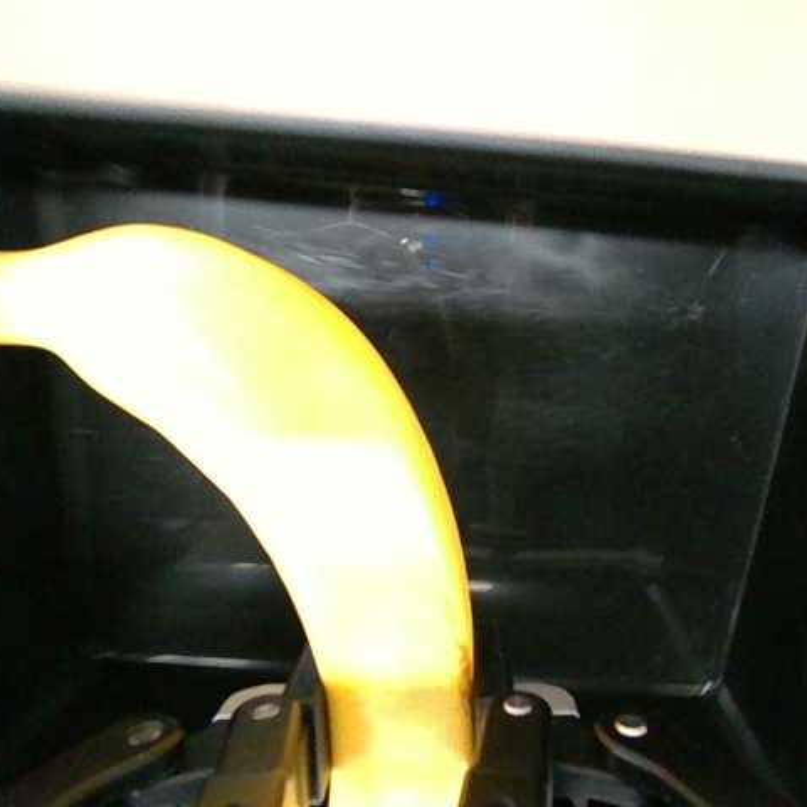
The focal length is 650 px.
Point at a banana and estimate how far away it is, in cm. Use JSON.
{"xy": [328, 471], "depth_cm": 11.4}
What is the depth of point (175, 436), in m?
0.12
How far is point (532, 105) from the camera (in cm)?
23.6
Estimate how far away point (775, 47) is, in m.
0.23
